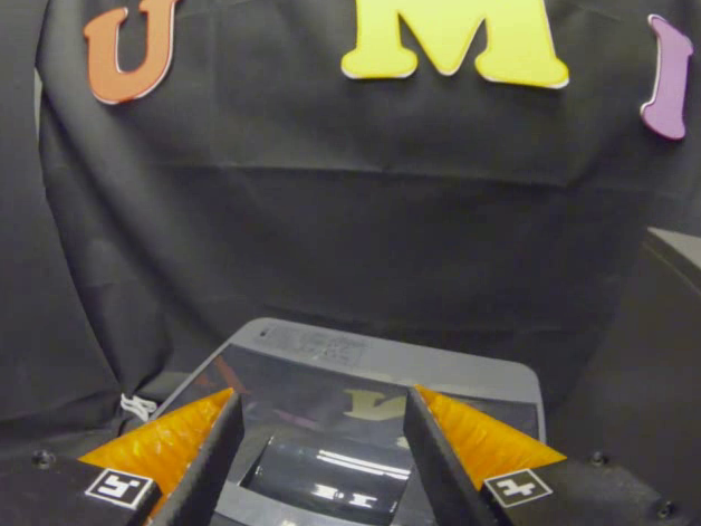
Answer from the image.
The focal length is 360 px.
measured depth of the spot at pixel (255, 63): 513 mm
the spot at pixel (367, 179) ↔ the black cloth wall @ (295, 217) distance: 153 mm
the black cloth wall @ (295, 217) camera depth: 629 mm
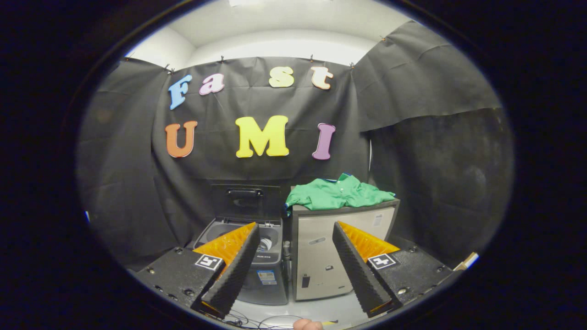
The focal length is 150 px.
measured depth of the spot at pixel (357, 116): 1055 mm
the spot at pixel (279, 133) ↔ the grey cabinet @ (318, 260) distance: 867 mm
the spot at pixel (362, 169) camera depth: 1090 mm
